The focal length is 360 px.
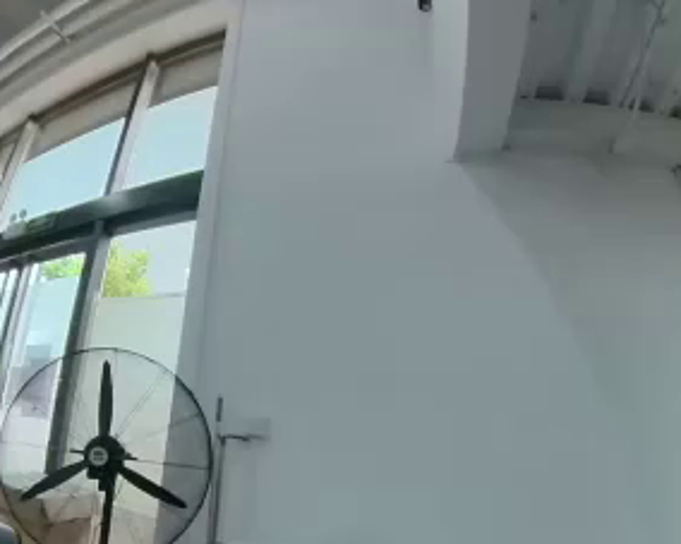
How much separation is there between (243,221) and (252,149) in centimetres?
42.8

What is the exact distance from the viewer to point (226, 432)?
3.788 feet

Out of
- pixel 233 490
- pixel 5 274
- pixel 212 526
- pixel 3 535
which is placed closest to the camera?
pixel 3 535

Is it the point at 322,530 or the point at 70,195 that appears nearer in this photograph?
the point at 322,530

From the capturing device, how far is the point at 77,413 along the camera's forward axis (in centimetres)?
146.6

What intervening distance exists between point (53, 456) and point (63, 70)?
3482 mm

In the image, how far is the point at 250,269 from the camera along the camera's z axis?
1.481 metres

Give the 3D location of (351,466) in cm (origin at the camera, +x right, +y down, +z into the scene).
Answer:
(6.8, 62.4, 111.8)

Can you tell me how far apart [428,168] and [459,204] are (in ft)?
0.688

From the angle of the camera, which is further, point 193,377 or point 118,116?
point 118,116

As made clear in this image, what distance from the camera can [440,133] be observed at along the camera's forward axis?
1729 mm

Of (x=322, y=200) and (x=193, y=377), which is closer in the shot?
(x=193, y=377)

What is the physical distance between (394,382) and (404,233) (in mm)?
574

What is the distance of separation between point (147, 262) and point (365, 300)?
1.303 m

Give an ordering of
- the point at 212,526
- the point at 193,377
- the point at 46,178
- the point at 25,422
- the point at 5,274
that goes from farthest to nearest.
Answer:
1. the point at 46,178
2. the point at 5,274
3. the point at 25,422
4. the point at 193,377
5. the point at 212,526

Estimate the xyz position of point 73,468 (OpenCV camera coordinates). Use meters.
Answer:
(-0.813, 0.599, 0.808)

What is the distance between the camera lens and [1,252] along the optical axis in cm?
207.3

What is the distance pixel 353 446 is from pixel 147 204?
1778 mm

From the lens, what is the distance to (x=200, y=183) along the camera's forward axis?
79.20 inches

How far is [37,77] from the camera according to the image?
2763 millimetres

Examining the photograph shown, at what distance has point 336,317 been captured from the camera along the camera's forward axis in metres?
1.364

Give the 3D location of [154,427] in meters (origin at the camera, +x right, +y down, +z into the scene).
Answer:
(-0.641, 0.545, 1.090)

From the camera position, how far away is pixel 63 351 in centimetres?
167.5
